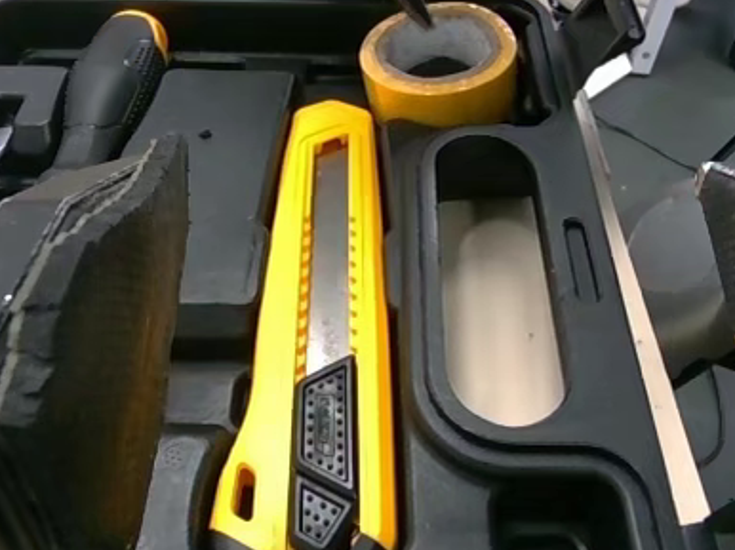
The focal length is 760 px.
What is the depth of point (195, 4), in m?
0.250
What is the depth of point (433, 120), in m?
0.217
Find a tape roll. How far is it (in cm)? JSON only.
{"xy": [467, 44], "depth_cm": 23.5}
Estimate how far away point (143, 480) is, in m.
0.079
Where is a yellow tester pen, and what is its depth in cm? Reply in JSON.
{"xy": [307, 501], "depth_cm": 14.5}
